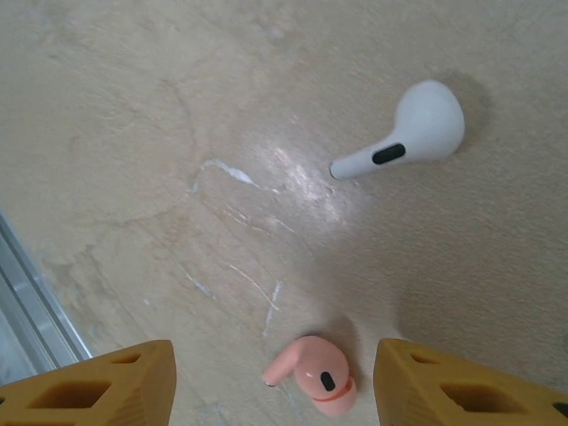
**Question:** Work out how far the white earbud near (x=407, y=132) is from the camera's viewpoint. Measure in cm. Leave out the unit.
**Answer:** 8.0

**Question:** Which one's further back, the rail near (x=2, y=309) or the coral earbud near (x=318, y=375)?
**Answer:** rail

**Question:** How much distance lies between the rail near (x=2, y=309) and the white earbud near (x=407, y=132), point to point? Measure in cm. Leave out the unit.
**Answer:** 29.0

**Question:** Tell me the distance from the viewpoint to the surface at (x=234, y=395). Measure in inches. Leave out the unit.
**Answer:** 5.6

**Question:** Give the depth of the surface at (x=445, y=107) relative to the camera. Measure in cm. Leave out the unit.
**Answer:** 7.8

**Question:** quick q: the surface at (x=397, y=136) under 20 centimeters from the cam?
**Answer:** Yes.

